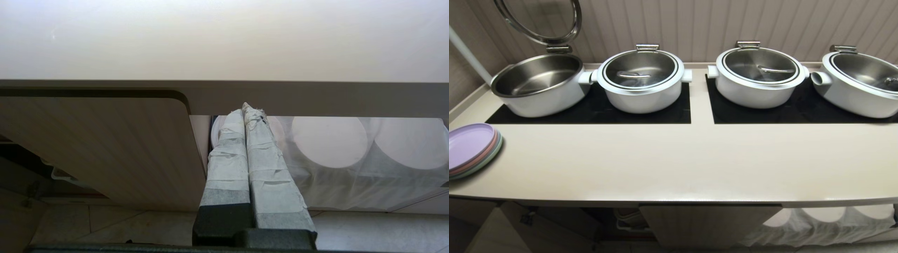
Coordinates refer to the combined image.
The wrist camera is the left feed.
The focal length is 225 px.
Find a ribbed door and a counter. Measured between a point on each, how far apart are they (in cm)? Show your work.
Ribbed door: pixel (116, 140), depth ≈ 46.1 cm
Counter: pixel (224, 39), depth ≈ 35.3 cm
Difference across the image ≈ 28.0 cm
Depth difference = 46.1 − 35.3 = 10.8 cm
Straight-line distance = √(difference across the image² + depth difference²) = √(28.0² + 10.8²) = 30.0 cm
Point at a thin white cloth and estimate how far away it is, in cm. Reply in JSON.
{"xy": [350, 186], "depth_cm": 71.9}
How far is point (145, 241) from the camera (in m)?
1.00
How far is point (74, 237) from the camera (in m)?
1.02
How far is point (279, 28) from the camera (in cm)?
36.8
